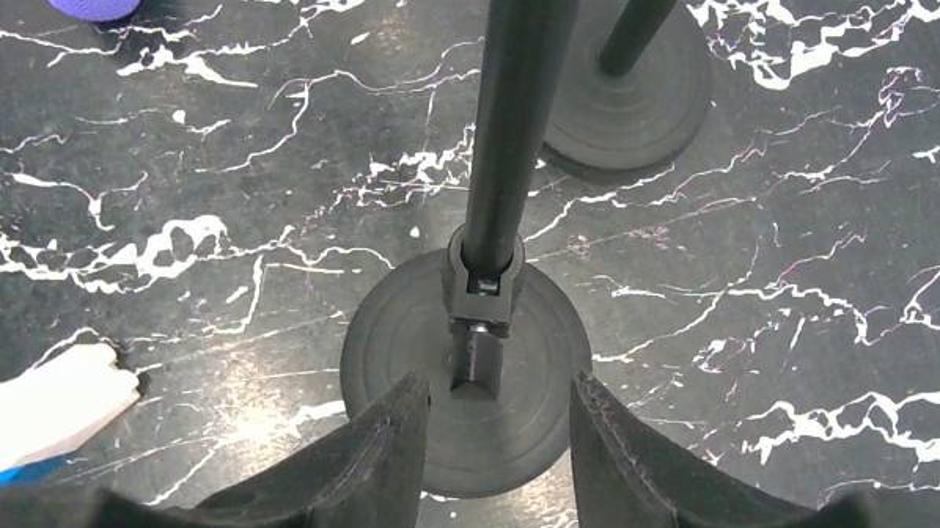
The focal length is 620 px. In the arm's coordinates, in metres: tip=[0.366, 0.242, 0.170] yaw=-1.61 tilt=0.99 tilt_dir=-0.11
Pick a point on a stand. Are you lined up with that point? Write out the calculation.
Stand: at (488, 381)
Going straight down, the gripper lands at: (497, 386)
Offset right in the image ≈ -0.002 m
Offset up in the image ≈ 0.002 m
Image right, in the arm's axes = (cos(yaw), sin(yaw)) = (cos(-1.61), sin(-1.61)) = (-0.039, -0.999)
Image up, in the arm's axes = (-sin(yaw), cos(yaw)) = (0.999, -0.039)
Move = offset right × image right + offset up × image up = -0.002 × (-0.039, -0.999) + 0.002 × (0.999, -0.039) = (0.002, 0.002) m
Goal = tip + move = (0.366, 0.242) + (0.002, 0.002) = (0.368, 0.244) m
Length of the move = √(0.002² + 0.002²) = 0.003 m
Lined up (within 0.02 m)? 0.003 < 0.02, so yes
